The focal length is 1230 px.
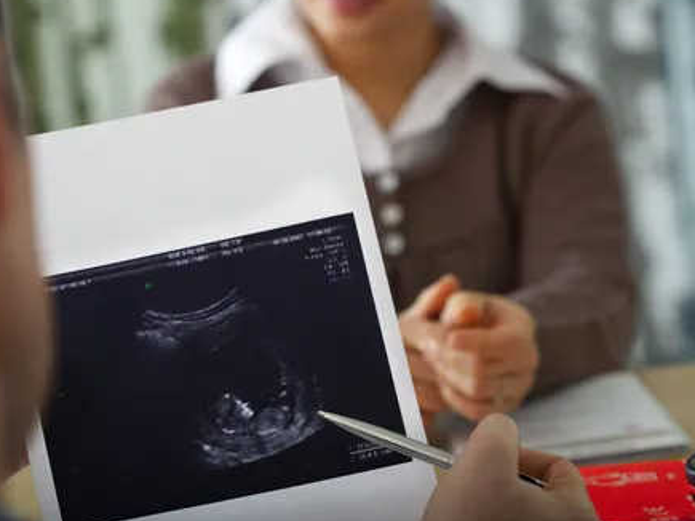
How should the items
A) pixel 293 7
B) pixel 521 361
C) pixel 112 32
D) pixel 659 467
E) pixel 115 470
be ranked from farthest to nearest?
1. pixel 112 32
2. pixel 293 7
3. pixel 521 361
4. pixel 659 467
5. pixel 115 470

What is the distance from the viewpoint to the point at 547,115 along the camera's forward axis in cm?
145

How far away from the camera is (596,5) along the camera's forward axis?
2.17 metres

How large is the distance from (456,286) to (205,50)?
1216 millimetres

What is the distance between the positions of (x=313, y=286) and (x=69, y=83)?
1.57 m

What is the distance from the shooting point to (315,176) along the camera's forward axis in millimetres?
709

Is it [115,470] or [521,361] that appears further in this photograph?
[521,361]

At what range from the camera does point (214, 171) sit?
714mm

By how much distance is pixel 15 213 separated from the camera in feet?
1.25

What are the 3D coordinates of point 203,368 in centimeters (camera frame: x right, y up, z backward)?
(-8, -6, -70)

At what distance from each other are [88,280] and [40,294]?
0.30 meters

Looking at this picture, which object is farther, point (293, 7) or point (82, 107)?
point (82, 107)

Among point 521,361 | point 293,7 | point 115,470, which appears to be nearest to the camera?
point 115,470

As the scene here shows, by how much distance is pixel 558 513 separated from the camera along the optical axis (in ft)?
1.73

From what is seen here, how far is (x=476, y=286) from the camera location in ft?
4.70

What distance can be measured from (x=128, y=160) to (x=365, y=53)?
0.80 meters

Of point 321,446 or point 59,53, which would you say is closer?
point 321,446

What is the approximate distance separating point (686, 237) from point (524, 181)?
2.91 ft

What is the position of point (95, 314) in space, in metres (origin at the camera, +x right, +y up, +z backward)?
(-0.14, -0.03, -0.69)

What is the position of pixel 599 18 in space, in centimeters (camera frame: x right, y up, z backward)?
(45, 43, -217)

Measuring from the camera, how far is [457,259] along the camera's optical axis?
55.6 inches

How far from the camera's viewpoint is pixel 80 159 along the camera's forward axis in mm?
717

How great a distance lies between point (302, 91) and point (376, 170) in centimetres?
69
